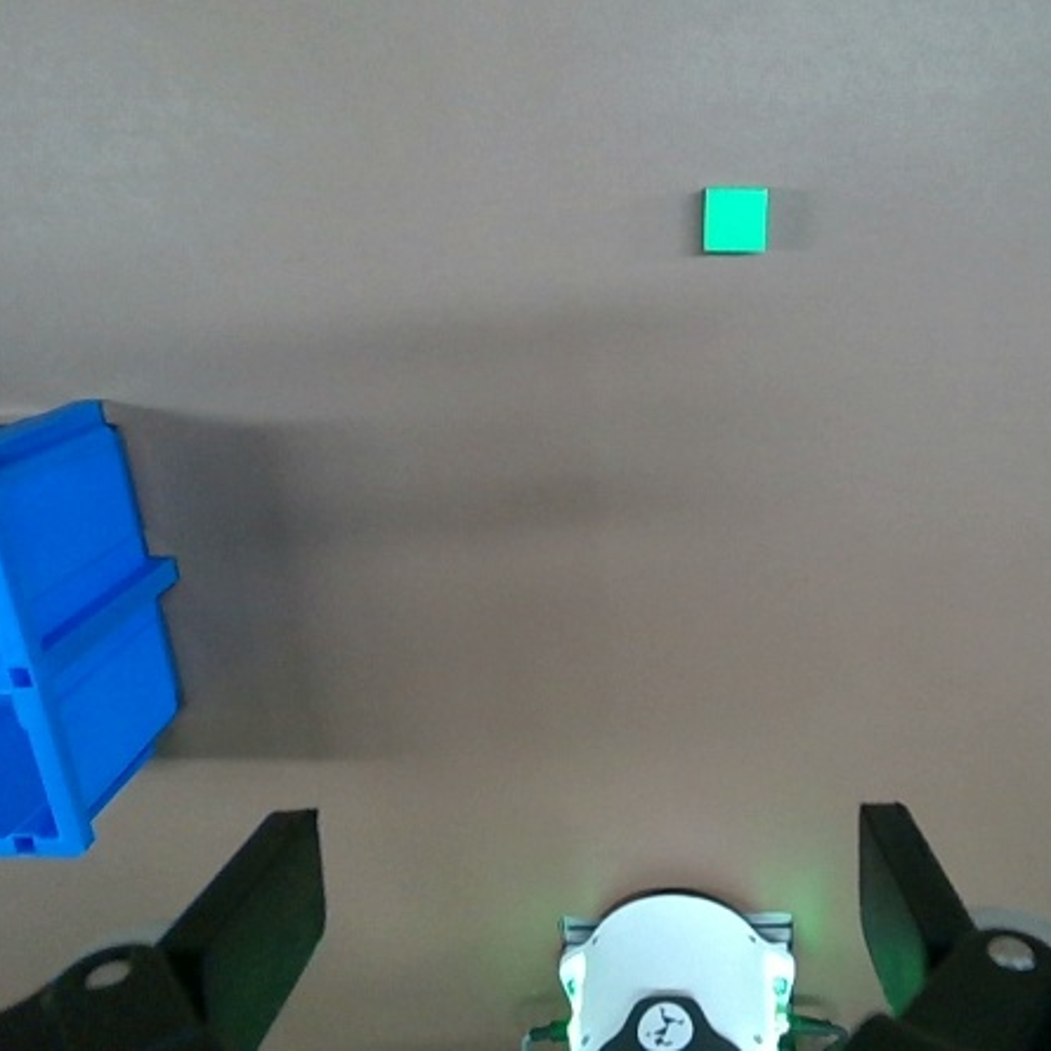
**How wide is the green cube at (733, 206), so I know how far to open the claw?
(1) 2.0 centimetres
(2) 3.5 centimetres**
2

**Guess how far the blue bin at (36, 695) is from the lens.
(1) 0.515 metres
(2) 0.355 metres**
1

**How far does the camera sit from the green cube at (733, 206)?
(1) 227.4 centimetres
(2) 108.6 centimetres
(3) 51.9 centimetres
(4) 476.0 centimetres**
3

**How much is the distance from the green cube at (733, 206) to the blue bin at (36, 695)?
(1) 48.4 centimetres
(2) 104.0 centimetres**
1

